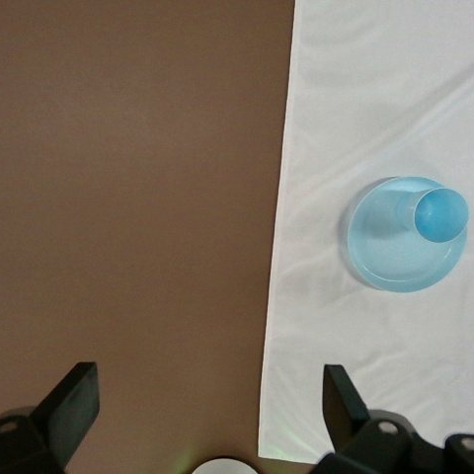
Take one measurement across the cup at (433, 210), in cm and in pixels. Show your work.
Physical size ≈ 7.4 cm
Edge pixels: (433, 189), (433, 241)
Size in the image = 241 - 189 = 52 px
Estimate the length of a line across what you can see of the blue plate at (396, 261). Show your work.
Physical size ≈ 18.6 cm
Edge pixels: (376, 185), (430, 286)
Size in the image = sqrt((430 - 376)^2 + (286 - 185)^2) = 115 px
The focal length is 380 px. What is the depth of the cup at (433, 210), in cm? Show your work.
Distance = focal length * physical size / size in the image = 380 * 7.4 / 52 = 54.1 cm
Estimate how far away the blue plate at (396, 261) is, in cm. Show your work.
Distance = focal length * physical size / size in the image = 380 * 18.6 / 115 = 61.5 cm
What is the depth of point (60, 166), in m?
0.601
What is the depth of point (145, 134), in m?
0.589
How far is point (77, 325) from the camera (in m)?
0.652
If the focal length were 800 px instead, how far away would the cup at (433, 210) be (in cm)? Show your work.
Distance = focal length * physical size / size in the image = 800 * 7.4 / 52 = 113.8 cm
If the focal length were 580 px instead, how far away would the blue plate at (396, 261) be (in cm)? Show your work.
Distance = focal length * physical size / size in the image = 580 * 18.6 / 115 = 93.8 cm
